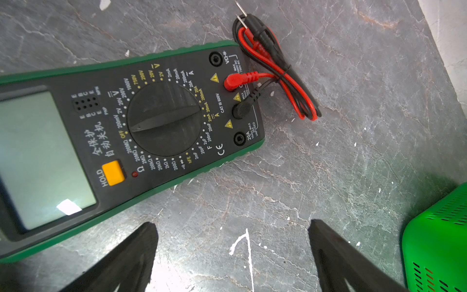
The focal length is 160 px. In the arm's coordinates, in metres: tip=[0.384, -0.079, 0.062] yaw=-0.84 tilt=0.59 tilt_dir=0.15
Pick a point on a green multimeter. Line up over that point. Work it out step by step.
Green multimeter: pixel (152, 121)
Spot straight below the gripper: (213, 202)
Gap right in the image: about -0.045 m
Gap up in the image: about 0.061 m
Image right, in the arm's axes = (cos(yaw), sin(yaw)) = (cos(-0.84), sin(-0.84)) = (0.667, -0.745)
Image up, in the arm's axes = (-sin(yaw), cos(yaw)) = (0.745, 0.667)
Move = gap right * image right + gap up * image up = -0.045 * (0.667, -0.745) + 0.061 * (0.745, 0.667) = (0.015, 0.074) m
Goal = tip + move = (0.384, -0.079) + (0.015, 0.074) = (0.399, -0.005) m
Distance to move = sqrt(0.015^2 + 0.074^2) = 0.076 m
Lined up to begin with (within 0.02 m)? 0.076 >= 0.02, so no
